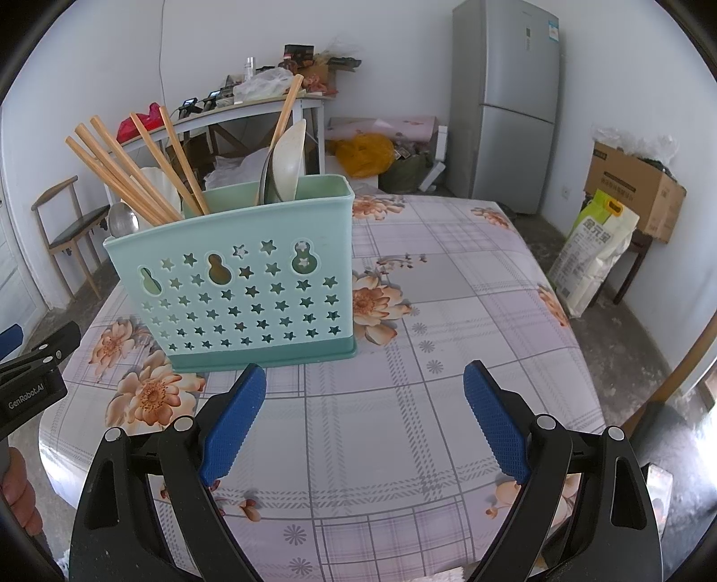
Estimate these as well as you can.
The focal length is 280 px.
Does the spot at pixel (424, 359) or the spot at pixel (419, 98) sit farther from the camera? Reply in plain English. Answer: Between the spot at pixel (424, 359) and the spot at pixel (419, 98), the greater distance from the camera belongs to the spot at pixel (419, 98).
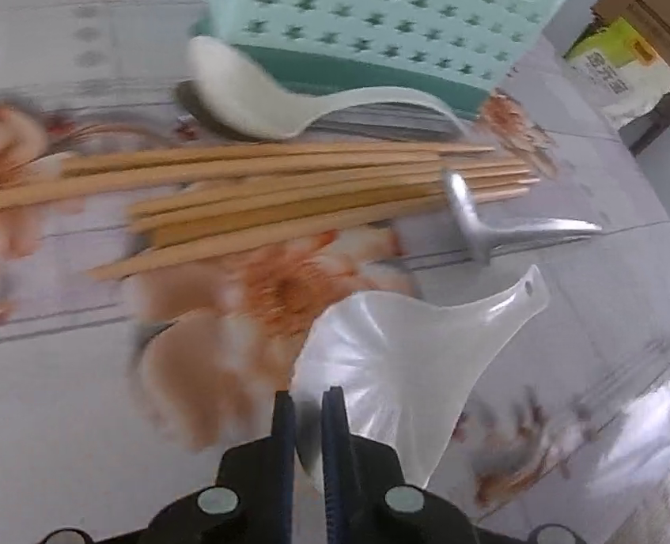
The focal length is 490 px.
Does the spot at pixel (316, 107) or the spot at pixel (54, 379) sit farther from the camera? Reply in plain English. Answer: Between the spot at pixel (316, 107) and the spot at pixel (54, 379), the greater distance from the camera belongs to the spot at pixel (316, 107).
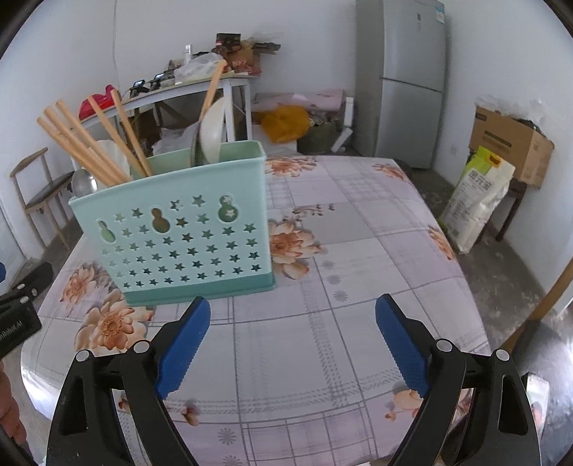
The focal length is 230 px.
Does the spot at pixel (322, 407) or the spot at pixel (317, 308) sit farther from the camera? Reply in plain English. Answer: Between the spot at pixel (322, 407) and the spot at pixel (317, 308), the greater distance from the camera belongs to the spot at pixel (317, 308).
